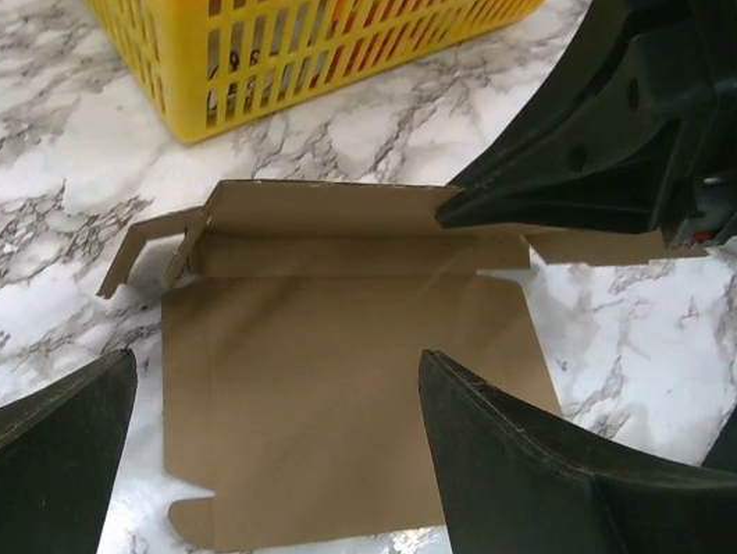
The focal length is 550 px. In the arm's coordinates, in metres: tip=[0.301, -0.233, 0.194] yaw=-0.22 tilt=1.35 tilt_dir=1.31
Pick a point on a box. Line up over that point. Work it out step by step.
Box: pixel (269, 38)
Where the gripper would land: (233, 470)
Gap right in the image ≈ 0.003 m
Gap up in the image ≈ 0.227 m
Image right, in the arm's axes = (cos(yaw), sin(yaw)) = (cos(-0.22), sin(-0.22)) = (0.976, -0.218)
Image up, in the arm's axes = (-sin(yaw), cos(yaw)) = (0.218, 0.976)
Move = gap right × image right + gap up × image up = 0.003 × (0.976, -0.218) + 0.227 × (0.218, 0.976) = (0.052, 0.221) m
Goal = tip + move = (0.301, -0.233) + (0.052, 0.221) = (0.353, -0.012) m
Length of the move = √(0.052² + 0.221²) = 0.227 m
Lined up before moving (within 0.02 m)? 0.227 ≥ 0.02, so no
